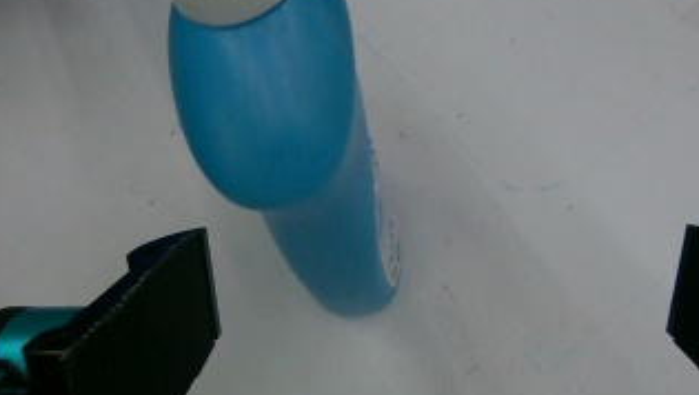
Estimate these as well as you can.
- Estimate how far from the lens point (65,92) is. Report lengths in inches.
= 14.8
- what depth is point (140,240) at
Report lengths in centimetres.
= 30.7
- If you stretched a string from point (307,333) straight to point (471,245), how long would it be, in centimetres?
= 10.3
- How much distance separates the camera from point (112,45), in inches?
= 15.3
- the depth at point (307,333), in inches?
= 10.4
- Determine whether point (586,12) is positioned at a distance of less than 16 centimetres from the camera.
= No
